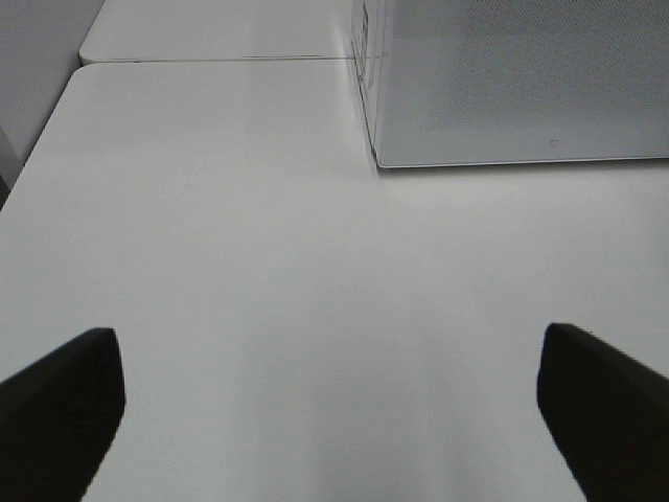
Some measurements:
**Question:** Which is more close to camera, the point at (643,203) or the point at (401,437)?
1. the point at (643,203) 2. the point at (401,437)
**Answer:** 2

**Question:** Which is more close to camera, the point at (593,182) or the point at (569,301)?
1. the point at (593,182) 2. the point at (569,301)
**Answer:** 2

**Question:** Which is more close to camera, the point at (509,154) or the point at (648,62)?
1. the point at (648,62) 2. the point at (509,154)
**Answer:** 1

